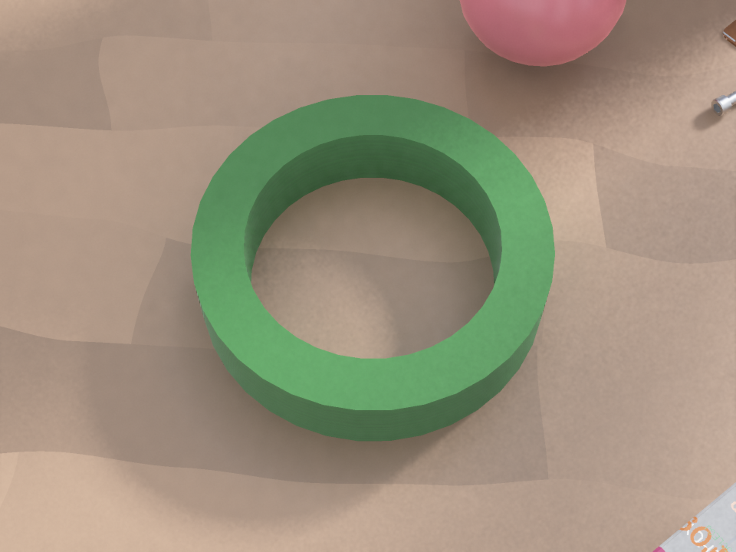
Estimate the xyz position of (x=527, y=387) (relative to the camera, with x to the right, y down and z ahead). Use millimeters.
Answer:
(48, 33, 342)

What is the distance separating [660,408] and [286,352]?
0.367 feet

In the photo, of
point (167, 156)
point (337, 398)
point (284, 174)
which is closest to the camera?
point (337, 398)

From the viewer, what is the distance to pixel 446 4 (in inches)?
16.26

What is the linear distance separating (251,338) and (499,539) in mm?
89

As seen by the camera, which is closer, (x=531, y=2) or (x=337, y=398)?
(x=337, y=398)

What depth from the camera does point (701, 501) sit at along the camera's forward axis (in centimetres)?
32.6

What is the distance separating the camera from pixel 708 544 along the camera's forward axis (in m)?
0.281

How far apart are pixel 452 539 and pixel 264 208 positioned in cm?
11.5

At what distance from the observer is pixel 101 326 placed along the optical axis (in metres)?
0.352

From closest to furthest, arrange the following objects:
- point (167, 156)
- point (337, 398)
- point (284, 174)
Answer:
point (337, 398) < point (284, 174) < point (167, 156)

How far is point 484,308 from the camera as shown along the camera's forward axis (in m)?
0.328

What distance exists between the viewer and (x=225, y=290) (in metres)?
0.331

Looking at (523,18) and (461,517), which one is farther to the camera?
(523,18)

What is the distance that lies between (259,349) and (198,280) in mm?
29

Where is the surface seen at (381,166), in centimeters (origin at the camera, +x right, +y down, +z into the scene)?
(0.4, -3.5, 37.2)

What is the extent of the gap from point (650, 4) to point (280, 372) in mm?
200

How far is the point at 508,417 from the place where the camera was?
13.31 inches

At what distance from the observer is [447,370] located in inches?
12.55

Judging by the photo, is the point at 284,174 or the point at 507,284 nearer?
the point at 507,284

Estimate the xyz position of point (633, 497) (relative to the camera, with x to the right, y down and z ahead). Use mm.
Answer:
(75, 63, 327)

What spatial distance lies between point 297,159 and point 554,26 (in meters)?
0.091

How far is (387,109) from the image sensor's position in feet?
1.185
